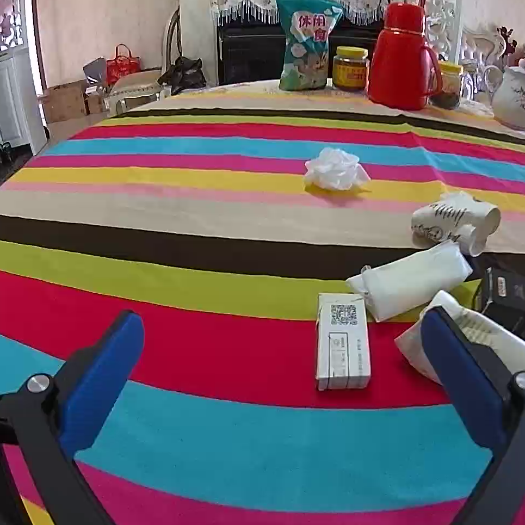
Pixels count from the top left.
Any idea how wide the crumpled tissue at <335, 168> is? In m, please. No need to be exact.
0.05 meters

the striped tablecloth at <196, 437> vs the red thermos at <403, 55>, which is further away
the red thermos

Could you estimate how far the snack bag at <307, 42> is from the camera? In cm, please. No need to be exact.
67 centimeters

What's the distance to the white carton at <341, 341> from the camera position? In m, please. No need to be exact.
0.19 meters

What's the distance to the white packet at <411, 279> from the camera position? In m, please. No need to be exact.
0.22 meters

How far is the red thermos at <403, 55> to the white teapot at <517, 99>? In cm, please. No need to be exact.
29 centimeters

